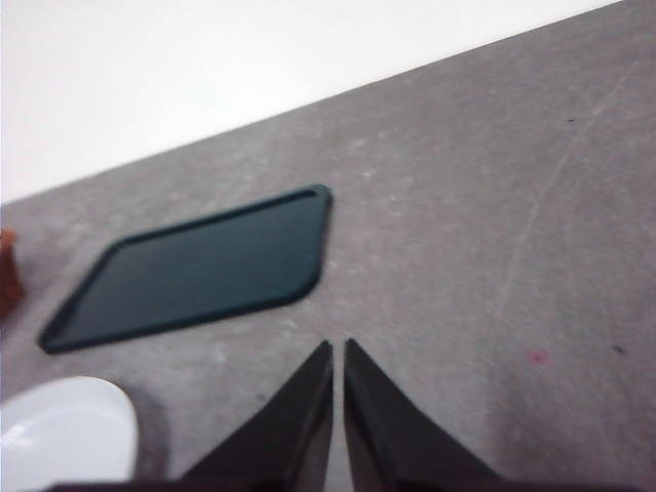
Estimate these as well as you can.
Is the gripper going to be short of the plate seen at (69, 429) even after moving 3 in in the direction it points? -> Yes
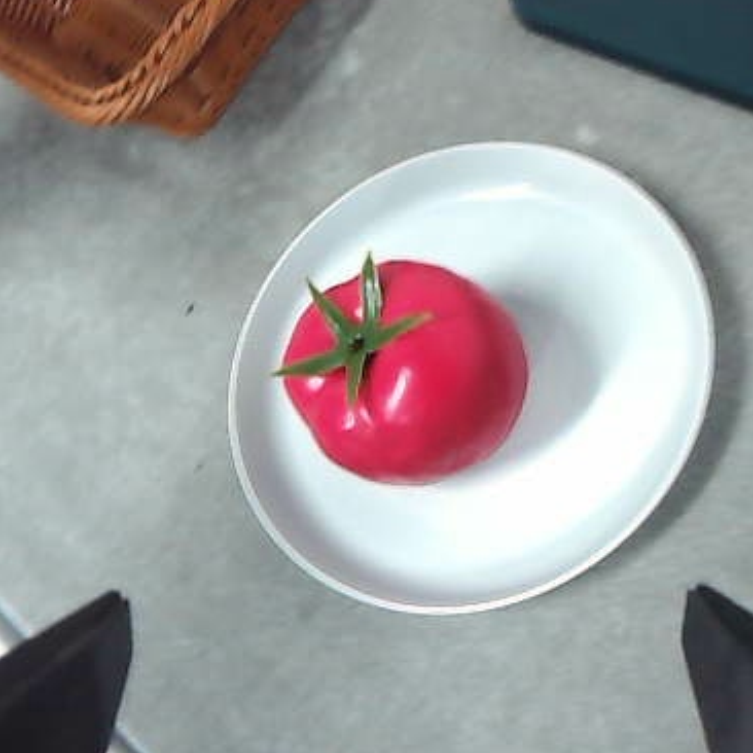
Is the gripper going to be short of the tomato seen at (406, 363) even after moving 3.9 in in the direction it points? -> Yes
